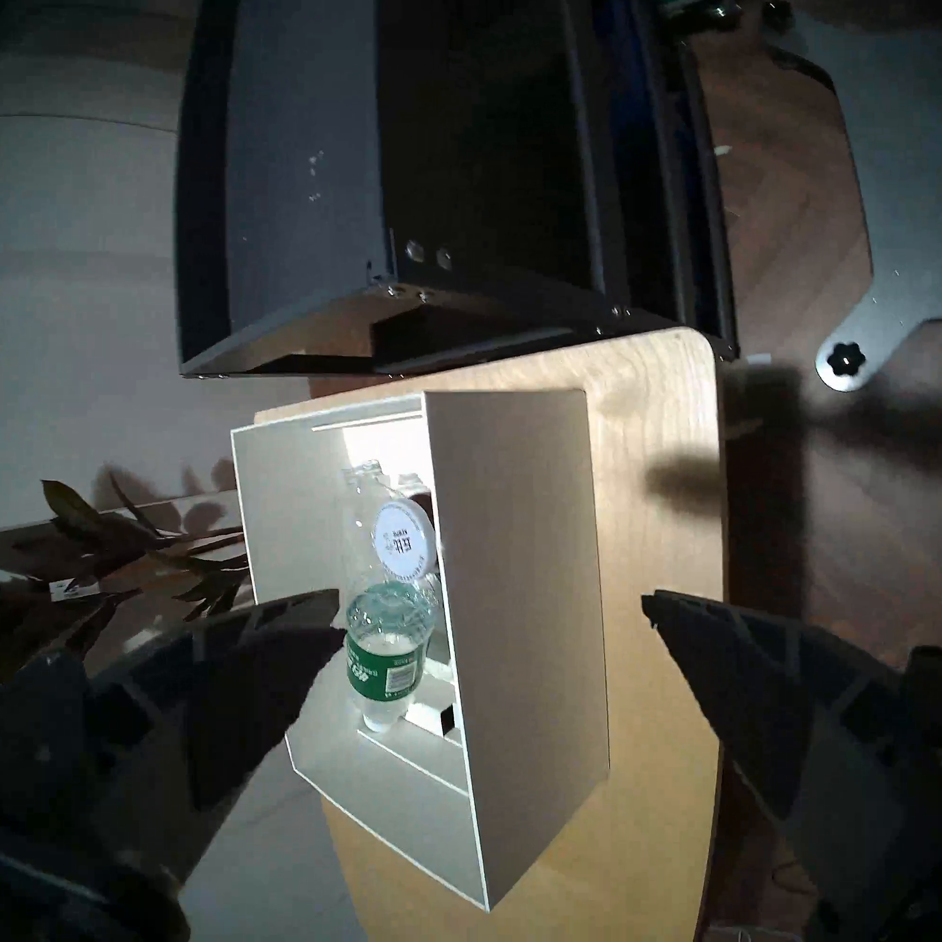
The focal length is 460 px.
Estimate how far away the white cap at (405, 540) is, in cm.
29.7
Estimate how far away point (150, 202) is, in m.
1.309
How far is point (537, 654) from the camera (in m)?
0.256
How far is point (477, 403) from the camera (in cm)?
22.1
